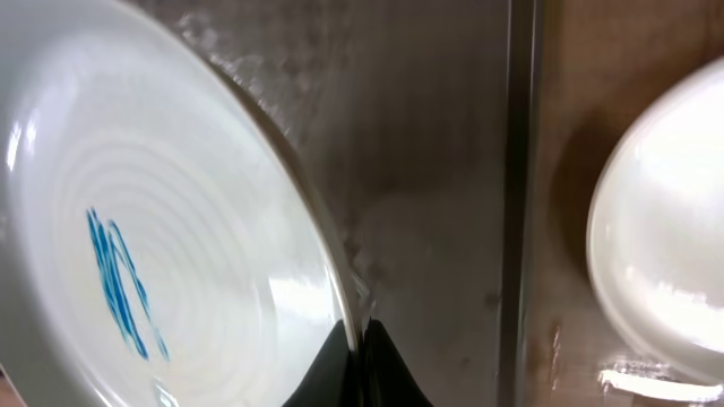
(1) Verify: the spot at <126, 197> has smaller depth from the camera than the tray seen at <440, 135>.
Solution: Yes.
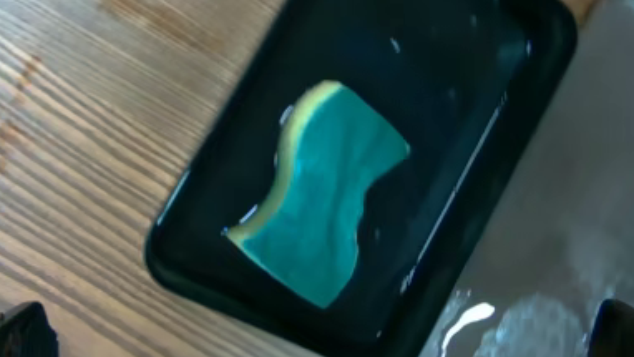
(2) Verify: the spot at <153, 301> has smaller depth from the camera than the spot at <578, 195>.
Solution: Yes.
